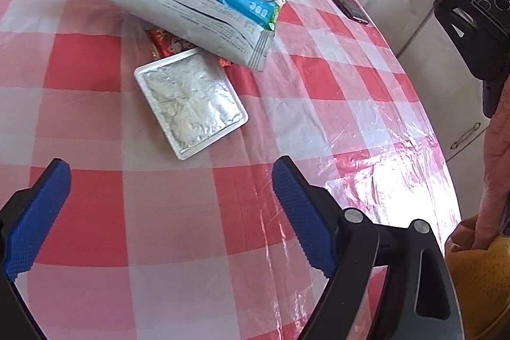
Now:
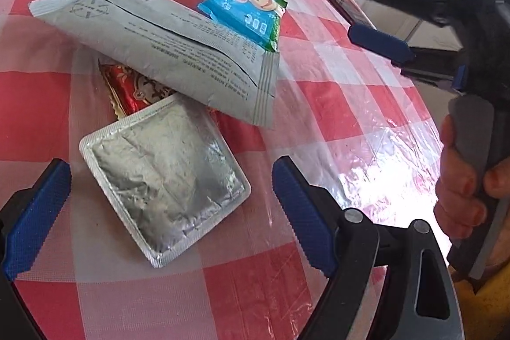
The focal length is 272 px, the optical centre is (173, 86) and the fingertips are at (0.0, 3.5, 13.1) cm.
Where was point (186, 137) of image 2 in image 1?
[203, 75]
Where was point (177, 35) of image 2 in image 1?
[198, 11]
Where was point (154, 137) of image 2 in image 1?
[182, 72]
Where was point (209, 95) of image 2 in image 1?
[218, 48]
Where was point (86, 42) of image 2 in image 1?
[135, 13]
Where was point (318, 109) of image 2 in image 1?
[306, 75]
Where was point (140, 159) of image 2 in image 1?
[173, 85]
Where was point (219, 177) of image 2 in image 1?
[225, 105]
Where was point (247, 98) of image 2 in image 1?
[244, 52]
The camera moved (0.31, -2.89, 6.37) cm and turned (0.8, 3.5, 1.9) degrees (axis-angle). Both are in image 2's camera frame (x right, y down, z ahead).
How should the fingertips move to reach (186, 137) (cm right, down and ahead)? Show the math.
Match in image 1: (203, 75)
Lens distortion: small
Without the rotation = (203, 75) rotated by (-0.8, -3.5, -1.9) degrees = (186, 78)
Shift in y = 78 − 137 = -59 px
Pixels from centre = 78 − 86 = -8 px
Depth = (focal length × move down − pixels from centre × move ahead) / shift = (272 × (-2.89) − (-8) × 6.37) / (-59) = (-786.08 − (-50.96)) / (-59) = -735.12 / (-59) = 12.5 cm
Right of the camera = (x − centre x) × depth / focal length = (186 − 173) × 12.5 / 272 = 0.6 cm
Down from the camera = (y − centre y) × depth / focal length = (137 − 86) × 12.5 / 272 = 2.3 cm
Offset = (right, down, depth) − fingertips = (0.6, 2.3, 12.5) − (0.0, 3.5, 13.1) = (0.6, -1.2, -0.6) cm
Between the fingers? maybe
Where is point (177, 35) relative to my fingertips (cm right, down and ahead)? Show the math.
Match in image 1: (198, 11)
Lens distortion: too large to triangulate
Estimated depth ≈ 14.8 cm
Right of the camera = (x − centre x) × depth / focal length = (177 − 173) × 14.8 / 272 = 0.2 cm
Down from the camera = (y − centre y) × depth / focal length = (35 − 86) × 14.8 / 272 = -2.8 cm
Offset = (right, down, depth) − fingertips = (0.2, -2.8, 14.8) − (0.0, 3.5, 13.1) = (0.2, -6.3, 1.7) cm
Between the fingers? no
